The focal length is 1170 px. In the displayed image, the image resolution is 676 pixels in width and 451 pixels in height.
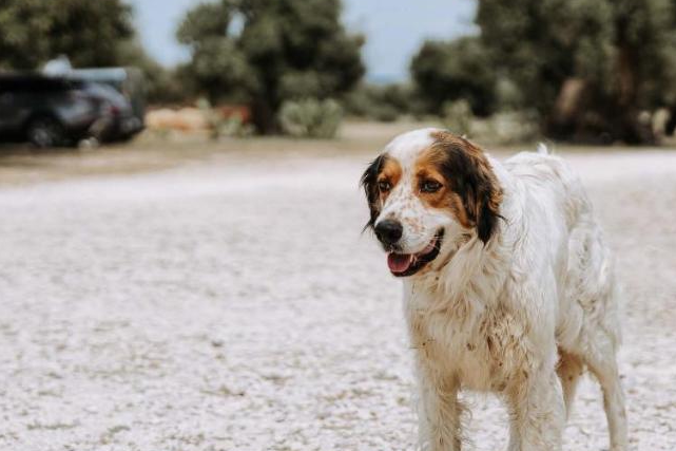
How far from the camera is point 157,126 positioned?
44174mm

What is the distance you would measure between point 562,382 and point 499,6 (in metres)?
30.5

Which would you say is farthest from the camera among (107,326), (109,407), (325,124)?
(325,124)

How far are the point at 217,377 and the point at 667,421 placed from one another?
2.67 m

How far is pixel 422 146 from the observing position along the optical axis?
3957 millimetres

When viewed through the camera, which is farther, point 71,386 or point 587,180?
point 587,180

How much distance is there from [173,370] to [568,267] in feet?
10.6

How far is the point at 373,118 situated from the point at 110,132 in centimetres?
2551

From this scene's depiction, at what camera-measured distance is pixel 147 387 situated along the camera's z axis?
6.87 meters

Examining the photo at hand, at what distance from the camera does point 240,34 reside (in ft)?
149

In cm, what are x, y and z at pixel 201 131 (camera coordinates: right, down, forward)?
(-508, -354, 4456)

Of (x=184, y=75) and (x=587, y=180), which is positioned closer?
(x=587, y=180)

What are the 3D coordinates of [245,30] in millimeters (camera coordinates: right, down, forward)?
(-3558, -7543, 45551)

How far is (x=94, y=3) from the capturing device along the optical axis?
31.3m

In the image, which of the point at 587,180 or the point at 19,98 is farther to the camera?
the point at 19,98

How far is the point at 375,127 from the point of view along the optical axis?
5066 cm

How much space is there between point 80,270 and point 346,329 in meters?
3.70

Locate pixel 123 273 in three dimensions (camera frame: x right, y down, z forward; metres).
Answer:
(-1.96, 0.44, 11.05)

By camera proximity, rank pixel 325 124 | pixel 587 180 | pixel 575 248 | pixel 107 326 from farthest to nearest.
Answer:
pixel 325 124 → pixel 587 180 → pixel 107 326 → pixel 575 248

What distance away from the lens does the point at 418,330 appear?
427 centimetres

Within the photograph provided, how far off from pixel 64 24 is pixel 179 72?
52.6 feet

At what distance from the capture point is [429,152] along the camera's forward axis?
3953 mm

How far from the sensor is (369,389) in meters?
6.72
